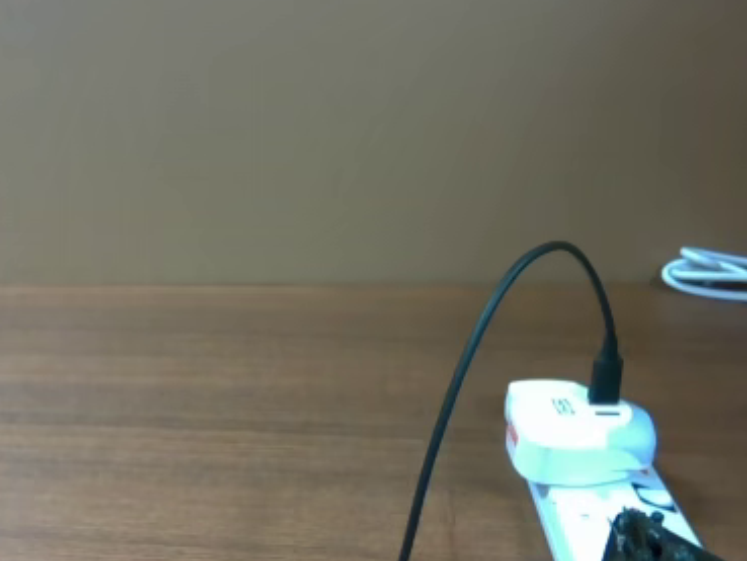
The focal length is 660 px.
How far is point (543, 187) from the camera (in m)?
0.583
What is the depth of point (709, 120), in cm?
54.8
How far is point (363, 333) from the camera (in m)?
0.539
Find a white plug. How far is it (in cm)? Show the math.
Location: (579, 444)
Opposite edges: (507, 432), (654, 432)
Size in pixels = 654 − 507 = 147 px
Real size ≈ 7.0 cm
Depth = focal length × real size / size in pixels = 660 × 7.0 / 147 = 31.4 cm
